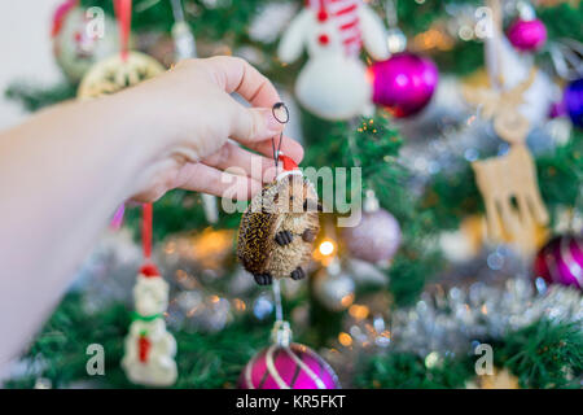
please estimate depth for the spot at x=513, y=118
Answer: 70.8 cm
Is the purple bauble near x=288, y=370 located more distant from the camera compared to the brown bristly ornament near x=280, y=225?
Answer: Yes
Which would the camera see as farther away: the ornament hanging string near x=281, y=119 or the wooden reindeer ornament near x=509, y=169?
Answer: The wooden reindeer ornament
